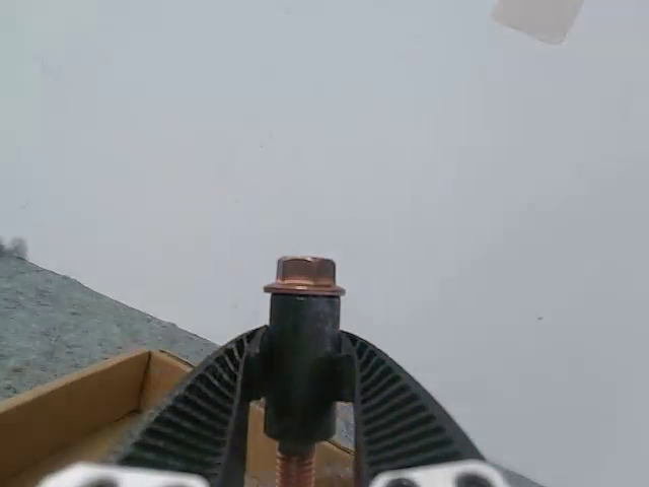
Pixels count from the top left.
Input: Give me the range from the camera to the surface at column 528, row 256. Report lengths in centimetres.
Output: The surface at column 528, row 256 sits about 38.6 centimetres away.
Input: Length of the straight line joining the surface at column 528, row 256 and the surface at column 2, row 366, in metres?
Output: That's roughly 0.400 metres.
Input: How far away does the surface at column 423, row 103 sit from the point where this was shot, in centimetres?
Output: Somewhere near 39.2 centimetres.
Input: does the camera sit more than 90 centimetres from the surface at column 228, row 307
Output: no
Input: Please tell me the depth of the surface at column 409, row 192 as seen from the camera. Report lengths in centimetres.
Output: Around 39.9 centimetres.
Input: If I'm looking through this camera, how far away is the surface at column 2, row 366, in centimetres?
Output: It's 30.2 centimetres away.
